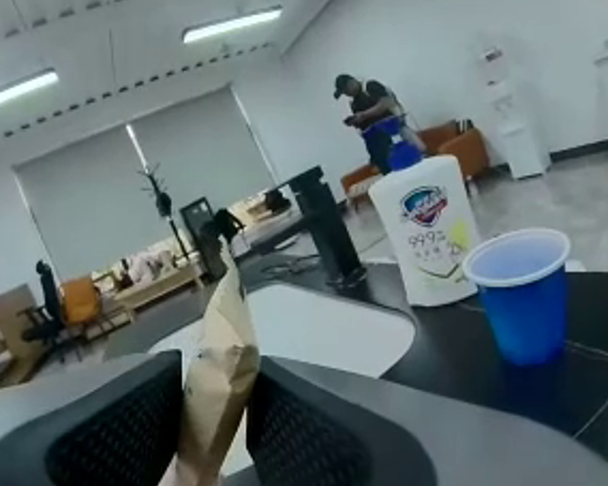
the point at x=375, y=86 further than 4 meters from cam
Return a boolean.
false

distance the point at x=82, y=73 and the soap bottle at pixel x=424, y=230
That's roughly 2.63 meters.

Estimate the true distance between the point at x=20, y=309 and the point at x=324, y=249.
The distance is about 2.99 meters.

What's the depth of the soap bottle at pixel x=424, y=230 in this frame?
About 0.22 meters.

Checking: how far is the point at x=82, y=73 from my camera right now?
About 1.81 meters from the camera.

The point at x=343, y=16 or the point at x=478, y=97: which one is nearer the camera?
Closer: the point at x=478, y=97

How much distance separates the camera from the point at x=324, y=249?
Looks like 0.34 meters.

